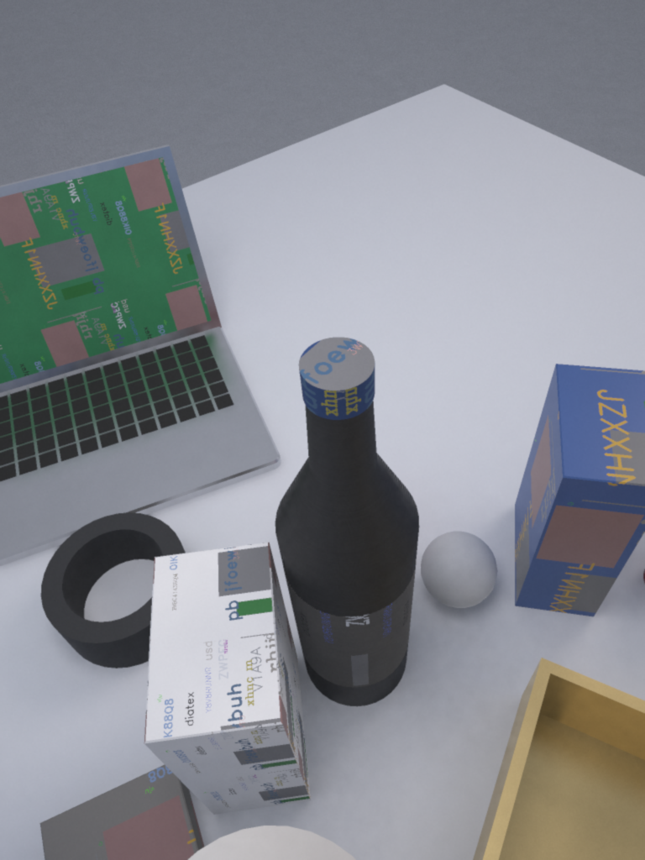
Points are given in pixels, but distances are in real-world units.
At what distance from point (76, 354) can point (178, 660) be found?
448 millimetres

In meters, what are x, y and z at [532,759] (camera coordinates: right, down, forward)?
(0.138, 0.217, 0.433)

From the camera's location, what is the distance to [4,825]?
0.430m

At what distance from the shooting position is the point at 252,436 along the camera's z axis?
0.615m

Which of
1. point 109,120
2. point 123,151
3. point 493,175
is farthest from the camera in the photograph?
point 109,120

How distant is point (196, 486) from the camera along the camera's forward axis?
1.907 ft

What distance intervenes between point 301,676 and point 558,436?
25.1cm

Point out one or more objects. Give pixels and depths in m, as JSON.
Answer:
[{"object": "box", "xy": [225, 680], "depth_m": 0.313}, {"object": "laptop", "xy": [112, 355], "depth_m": 0.694}]

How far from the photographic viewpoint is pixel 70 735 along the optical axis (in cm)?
46.4

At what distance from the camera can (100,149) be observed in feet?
7.706

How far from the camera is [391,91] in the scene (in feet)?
8.220

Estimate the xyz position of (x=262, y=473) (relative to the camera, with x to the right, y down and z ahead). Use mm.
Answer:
(-55, 39, 598)

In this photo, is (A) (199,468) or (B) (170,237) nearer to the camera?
(A) (199,468)

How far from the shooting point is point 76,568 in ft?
1.674

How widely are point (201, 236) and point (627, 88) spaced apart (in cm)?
223.3

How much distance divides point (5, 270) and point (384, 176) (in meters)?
0.527

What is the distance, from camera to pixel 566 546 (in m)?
0.428

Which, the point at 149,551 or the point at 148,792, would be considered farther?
the point at 149,551
